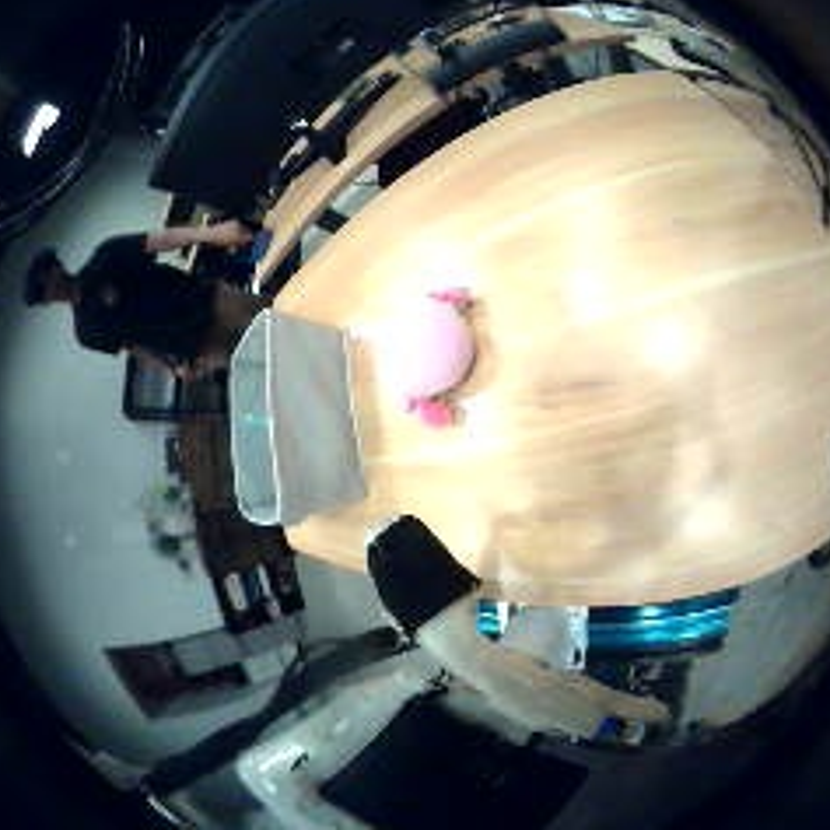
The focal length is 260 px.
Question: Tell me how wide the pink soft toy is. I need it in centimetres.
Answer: 9.9

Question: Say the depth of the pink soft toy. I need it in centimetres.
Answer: 27.6

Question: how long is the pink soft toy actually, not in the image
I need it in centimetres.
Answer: 14.4

